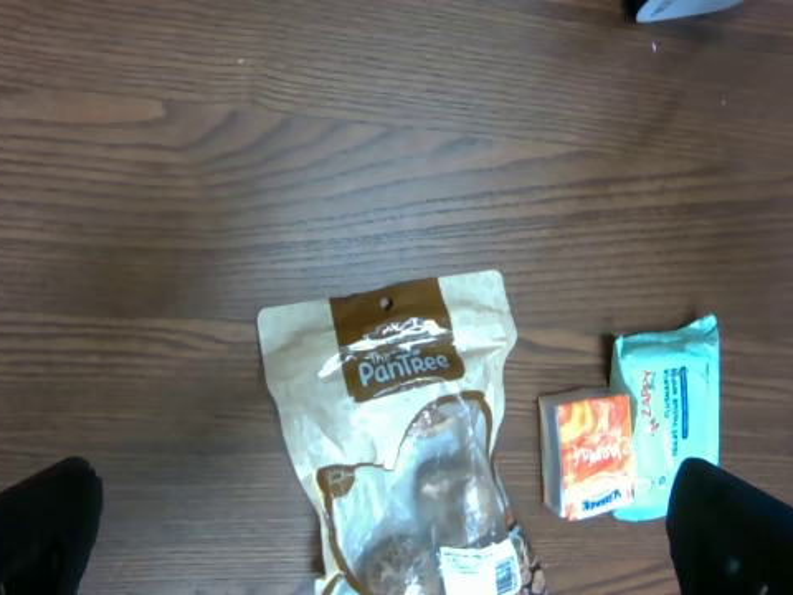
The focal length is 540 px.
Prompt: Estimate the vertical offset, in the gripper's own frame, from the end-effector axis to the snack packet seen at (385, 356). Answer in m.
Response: 0.094 down

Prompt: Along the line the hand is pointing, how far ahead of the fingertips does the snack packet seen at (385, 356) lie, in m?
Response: 0.192

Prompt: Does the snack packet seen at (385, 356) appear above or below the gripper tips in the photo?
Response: above

